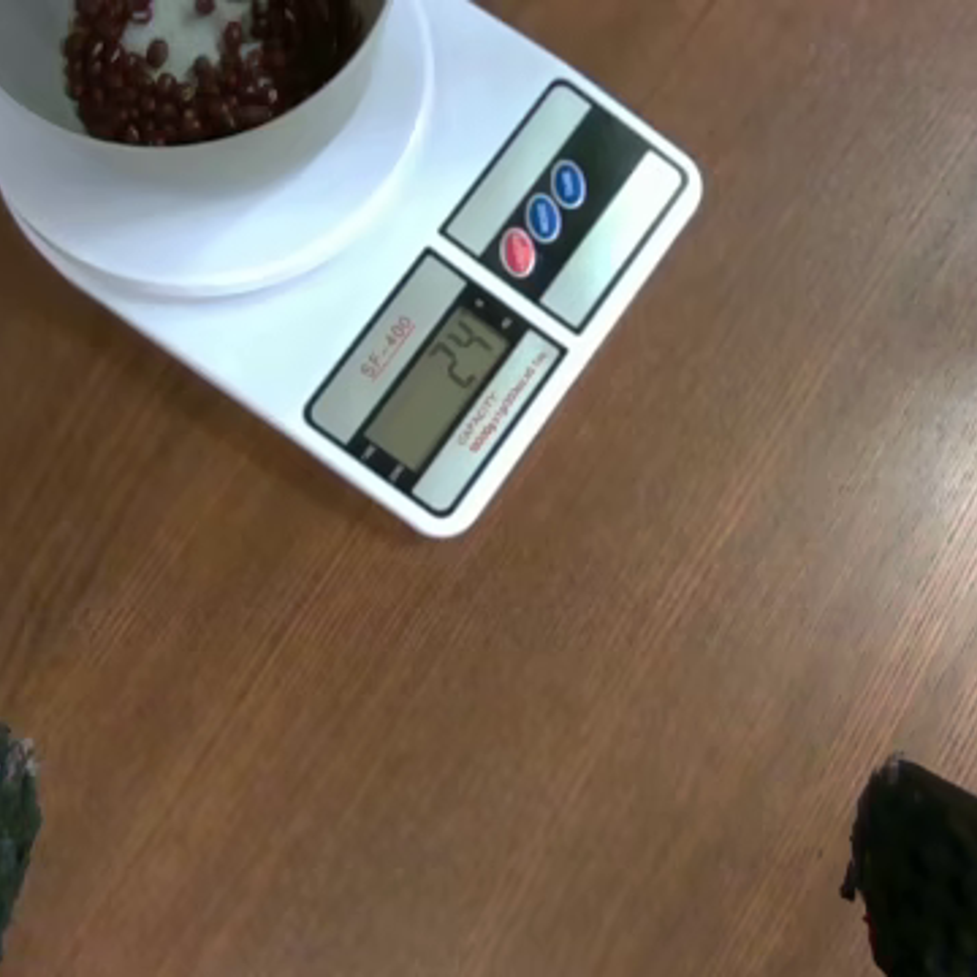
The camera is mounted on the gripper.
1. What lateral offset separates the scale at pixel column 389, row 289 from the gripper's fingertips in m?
left 0.022
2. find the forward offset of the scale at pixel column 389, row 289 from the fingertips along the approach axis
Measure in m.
0.208
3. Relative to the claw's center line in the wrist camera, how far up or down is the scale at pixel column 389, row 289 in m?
up 0.007
